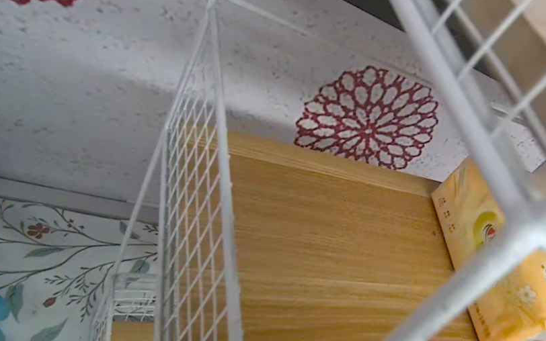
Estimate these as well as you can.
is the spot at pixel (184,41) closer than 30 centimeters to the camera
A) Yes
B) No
B
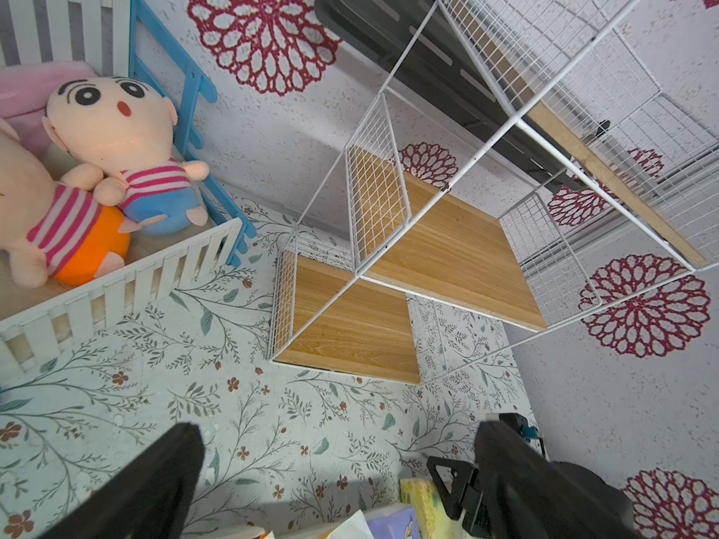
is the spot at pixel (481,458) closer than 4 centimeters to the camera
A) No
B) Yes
A
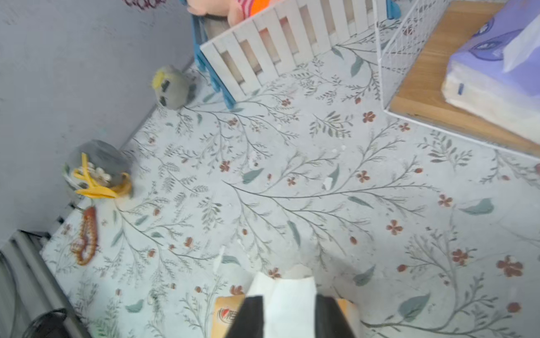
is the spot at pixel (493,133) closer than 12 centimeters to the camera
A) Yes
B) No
B
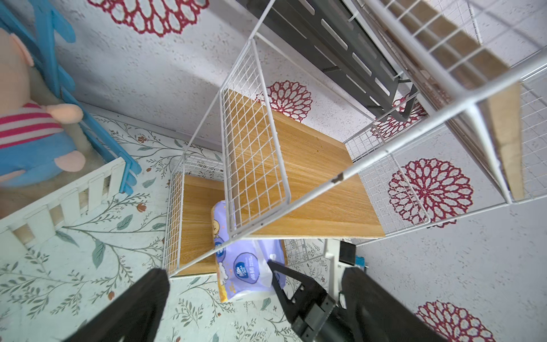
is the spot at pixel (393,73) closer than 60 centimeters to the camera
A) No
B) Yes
B
